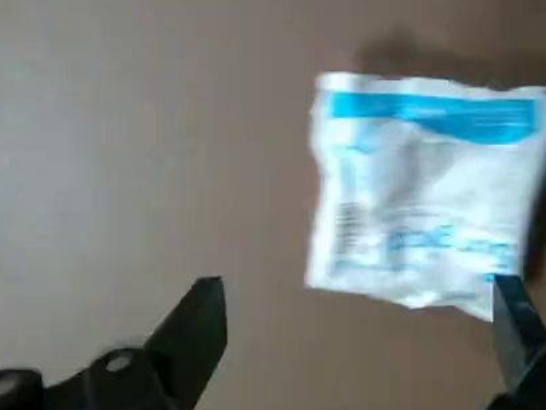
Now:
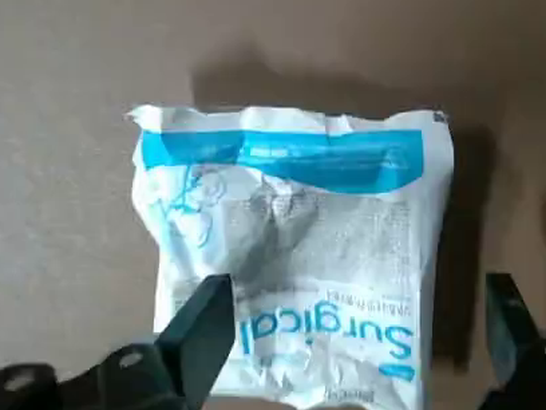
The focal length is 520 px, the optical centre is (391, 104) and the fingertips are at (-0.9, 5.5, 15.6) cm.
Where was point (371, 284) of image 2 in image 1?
[486, 212]
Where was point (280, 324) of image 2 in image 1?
[410, 241]
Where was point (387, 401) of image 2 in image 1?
[485, 301]
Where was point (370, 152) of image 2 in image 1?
[497, 113]
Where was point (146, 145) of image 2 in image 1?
[336, 102]
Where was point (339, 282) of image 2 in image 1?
[461, 210]
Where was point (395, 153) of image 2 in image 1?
[516, 115]
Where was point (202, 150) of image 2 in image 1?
[375, 107]
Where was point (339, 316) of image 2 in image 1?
[456, 237]
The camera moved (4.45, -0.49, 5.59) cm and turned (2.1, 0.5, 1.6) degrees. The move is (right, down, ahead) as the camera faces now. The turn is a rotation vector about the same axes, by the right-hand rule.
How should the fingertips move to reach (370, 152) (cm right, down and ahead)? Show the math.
Match in image 1: (497, 113)
Lens distortion: small
With the camera's turn undone = (497, 113) rotated by (-2.1, -0.5, -1.6) degrees = (493, 129)
Shift in x = 493 - 370 = 123 px
Pixels from centre = 493 - 391 = 102 px
Depth = (focal length * move right - pixels from centre * move ahead) / shift = (520 * 4.45 - 102 * 5.59) / 123 = (2314 - 570.18) / 123 = 1743.82 / 123 = 14.2 cm
Right of the camera = (x - centre x) * depth / focal length = (370 - 391) * 14.2 / 520 = -0.6 cm
Down from the camera = (y - centre y) * depth / focal length = (152 - 104) * 14.2 / 520 = 1.3 cm
From the fingertips = (right, down, depth) - fingertips = (-0.6, 1.3, 14.2) - (-0.9, 5.5, 15.6) = (0.3, -4.2, -1.4) cm
If I closed now, would that point be between the fingertips? no
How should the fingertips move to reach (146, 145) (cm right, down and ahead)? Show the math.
Match in image 1: (336, 102)
Lens distortion: small
With the camera's turn undone = (336, 102) rotated by (-2.1, -0.5, -1.6) degrees = (332, 123)
Shift in x = 332 - 146 = 186 px
Pixels from centre = 332 - 391 = -59 px
Depth = (focal length * move right - pixels from centre * move ahead) / shift = (520 * 4.45 - (-59) * 5.59) / 186 = (2314 - (-329.81)) / 186 = 2643.81 / 186 = 14.2 cm
Right of the camera = (x - centre x) * depth / focal length = (146 - 391) * 14.2 / 520 = -6.7 cm
Down from the camera = (y - centre y) * depth / focal length = (145 - 104) * 14.2 / 520 = 1.1 cm
From the fingertips = (right, down, depth) - fingertips = (-6.7, 1.1, 14.2) - (-0.9, 5.5, 15.6) = (-5.8, -4.4, -1.4) cm
If I closed now, would that point be between the fingertips? no
